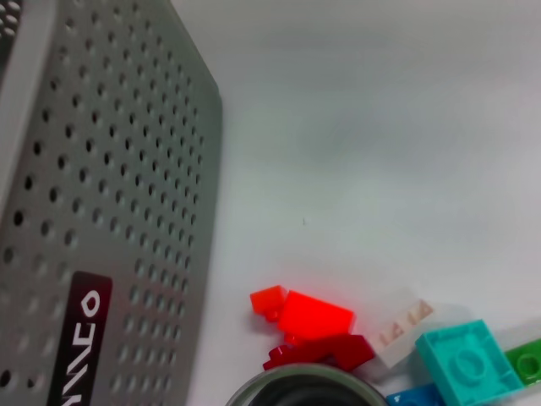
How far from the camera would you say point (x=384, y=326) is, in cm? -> Approximately 23.9 cm
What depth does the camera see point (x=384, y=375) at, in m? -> Approximately 0.234 m
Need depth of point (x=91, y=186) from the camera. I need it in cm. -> Approximately 16.6 cm
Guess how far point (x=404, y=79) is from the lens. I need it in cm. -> Approximately 27.7 cm
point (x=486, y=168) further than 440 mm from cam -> No
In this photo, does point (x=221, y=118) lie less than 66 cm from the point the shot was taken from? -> Yes
